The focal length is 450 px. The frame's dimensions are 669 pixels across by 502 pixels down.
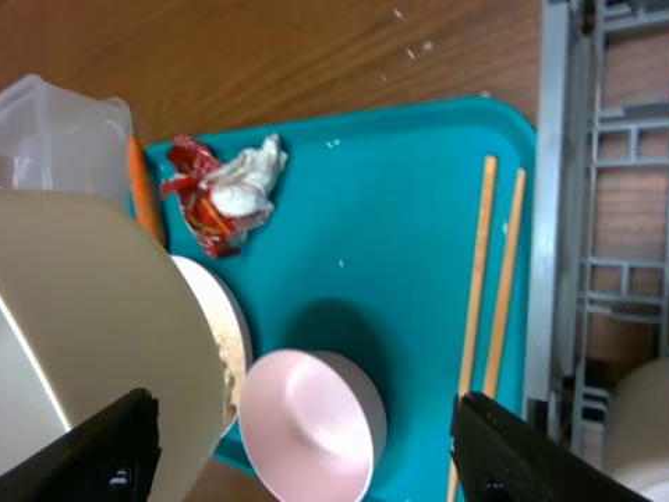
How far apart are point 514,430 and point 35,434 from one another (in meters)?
0.153

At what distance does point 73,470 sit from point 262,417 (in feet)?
1.073

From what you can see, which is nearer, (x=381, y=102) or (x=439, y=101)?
(x=439, y=101)

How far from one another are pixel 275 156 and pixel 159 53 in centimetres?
23.0

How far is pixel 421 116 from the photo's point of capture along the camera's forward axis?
0.311m

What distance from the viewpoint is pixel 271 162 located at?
1.187 ft

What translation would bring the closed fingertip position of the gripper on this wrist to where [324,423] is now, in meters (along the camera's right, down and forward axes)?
(-0.002, 0.106, 0.273)

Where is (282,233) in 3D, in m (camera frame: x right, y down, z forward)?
(-0.046, -0.015, 0.388)

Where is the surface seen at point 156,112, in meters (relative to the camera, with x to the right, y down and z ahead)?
(-0.196, -0.153, 0.484)

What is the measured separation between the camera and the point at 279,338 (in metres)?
0.392

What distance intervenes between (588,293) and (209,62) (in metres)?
0.381

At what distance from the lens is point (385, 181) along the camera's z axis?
335 mm

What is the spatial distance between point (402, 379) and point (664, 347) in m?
0.156

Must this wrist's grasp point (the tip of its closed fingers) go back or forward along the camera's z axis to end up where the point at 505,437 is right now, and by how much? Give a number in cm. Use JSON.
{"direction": "back", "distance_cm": 2.1}

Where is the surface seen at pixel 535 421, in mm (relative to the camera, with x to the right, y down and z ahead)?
(86, 73, 199)

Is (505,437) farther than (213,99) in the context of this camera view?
No

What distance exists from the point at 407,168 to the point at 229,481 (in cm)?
34.3

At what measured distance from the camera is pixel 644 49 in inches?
9.77

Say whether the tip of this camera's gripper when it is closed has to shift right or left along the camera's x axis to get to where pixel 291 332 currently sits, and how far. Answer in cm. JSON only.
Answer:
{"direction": "left", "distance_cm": 3.0}

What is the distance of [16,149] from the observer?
639mm

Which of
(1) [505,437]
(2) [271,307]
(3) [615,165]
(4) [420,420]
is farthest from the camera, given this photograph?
(2) [271,307]

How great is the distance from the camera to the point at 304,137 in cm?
37.0

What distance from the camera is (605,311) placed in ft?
0.838

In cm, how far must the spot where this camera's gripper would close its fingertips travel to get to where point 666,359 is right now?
22.5

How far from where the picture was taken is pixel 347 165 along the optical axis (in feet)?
1.153

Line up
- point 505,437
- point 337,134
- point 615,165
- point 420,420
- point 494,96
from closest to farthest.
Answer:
point 505,437 < point 615,165 < point 494,96 < point 420,420 < point 337,134
